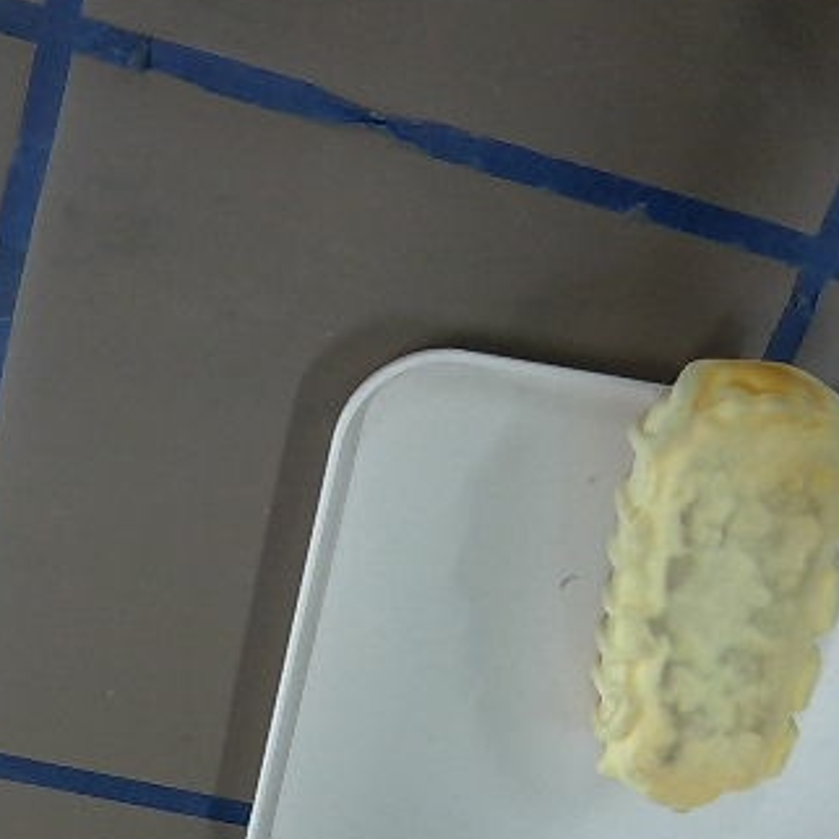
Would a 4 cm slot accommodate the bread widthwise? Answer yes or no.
no
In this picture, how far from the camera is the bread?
34 cm
